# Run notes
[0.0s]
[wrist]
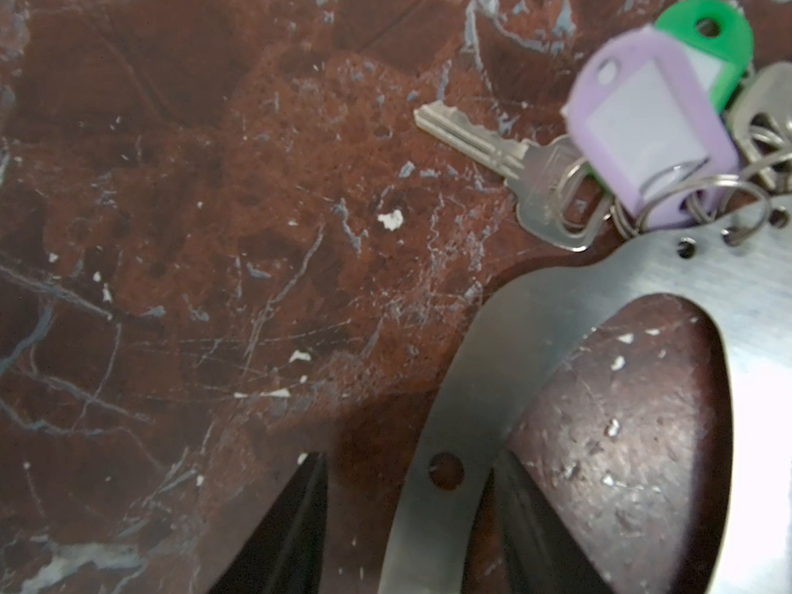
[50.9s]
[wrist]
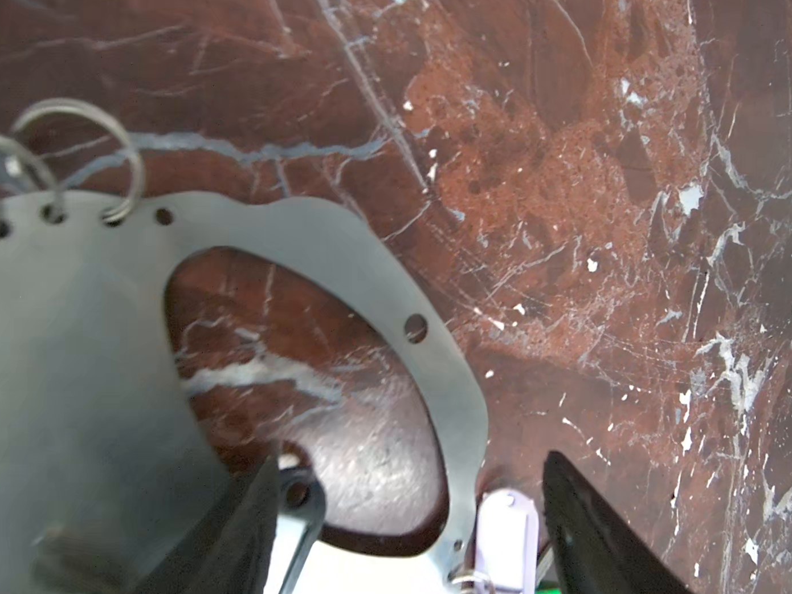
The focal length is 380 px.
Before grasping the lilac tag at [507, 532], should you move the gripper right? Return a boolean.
true

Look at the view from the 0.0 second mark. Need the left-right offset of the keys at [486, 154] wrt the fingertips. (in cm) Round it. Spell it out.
right: two centimetres

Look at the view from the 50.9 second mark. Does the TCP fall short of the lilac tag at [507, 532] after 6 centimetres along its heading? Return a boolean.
false

